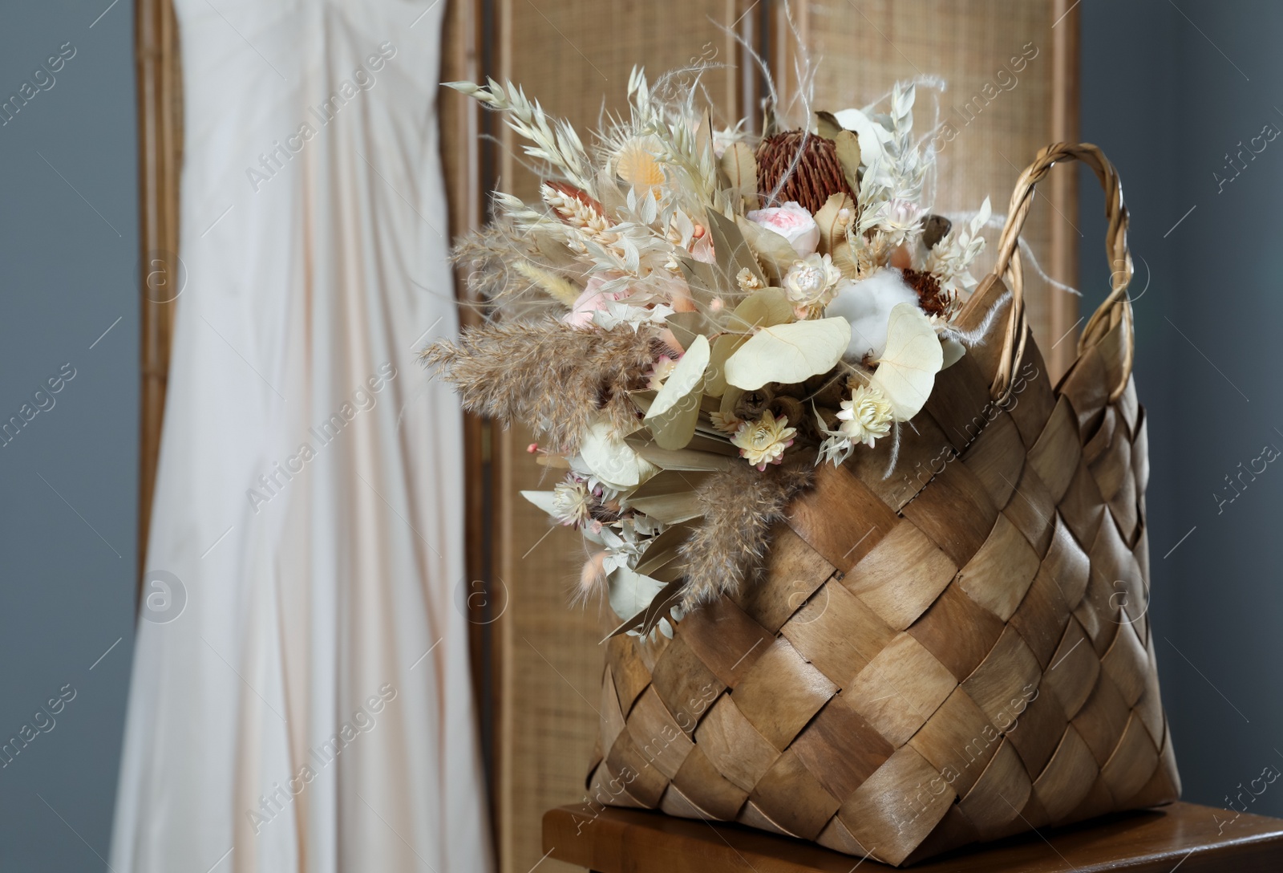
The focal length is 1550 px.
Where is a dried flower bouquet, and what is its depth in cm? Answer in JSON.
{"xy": [705, 325], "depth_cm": 79.4}
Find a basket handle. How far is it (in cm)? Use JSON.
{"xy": [1113, 250], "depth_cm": 89.3}
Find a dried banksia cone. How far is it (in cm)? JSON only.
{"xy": [801, 168], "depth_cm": 85.1}
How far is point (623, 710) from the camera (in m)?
0.877
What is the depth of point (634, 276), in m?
0.826
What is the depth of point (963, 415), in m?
0.785
